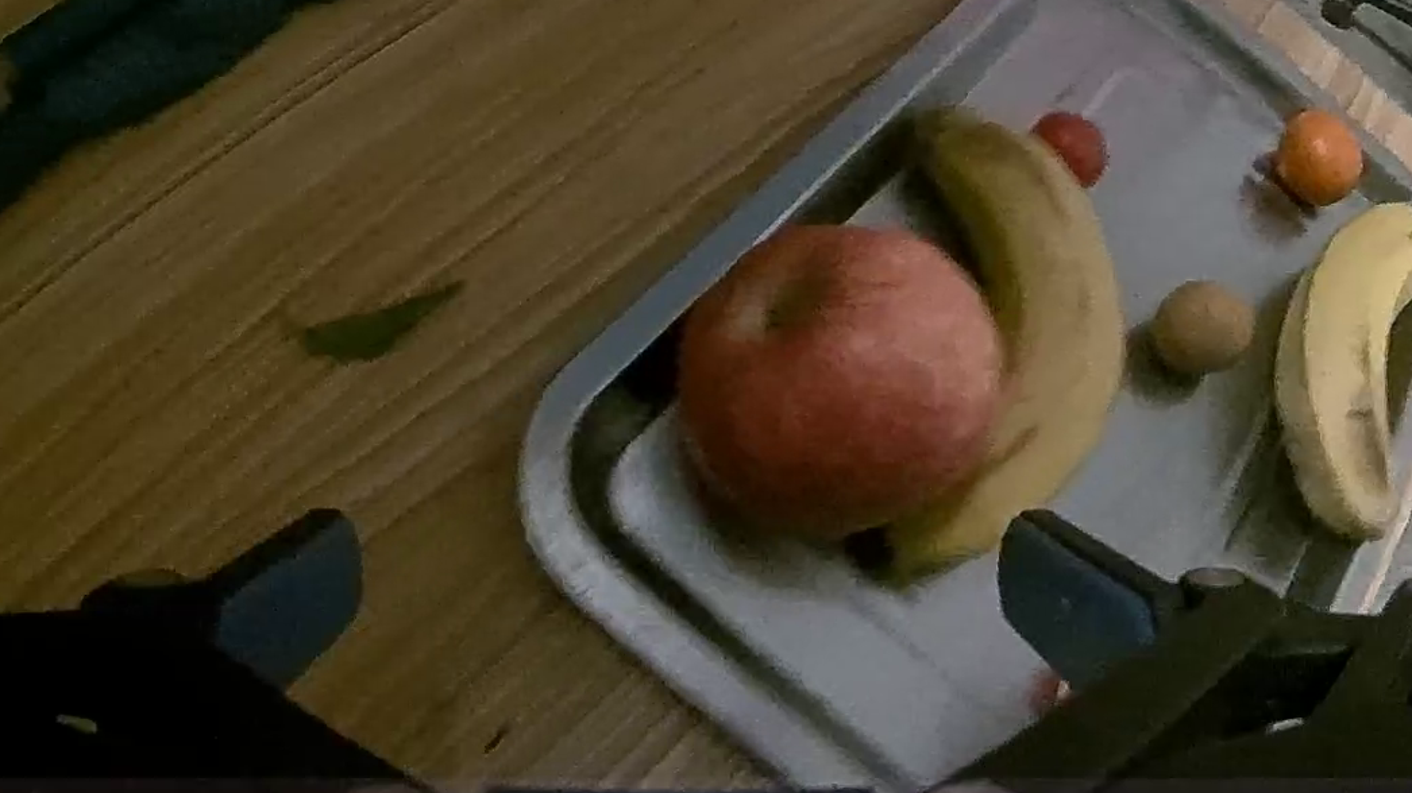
(1) Grasp planning: width of the large apple @ (841,368) (cm)? Just the number.
Solution: 6.7
(2) Can you estimate how far the small dark-red round fruit @ (1073,138) is from the large apple @ (841,368) (cm)? Just the number.
Solution: 13.2
(3) Which of the large apple @ (841,368) and the small dark-red round fruit @ (1073,138) is the camera farther from?
Solution: small dark-red round fruit
(4) camera to the green leaf distance pls
(in cm) Just the number.
Solution: 23.8
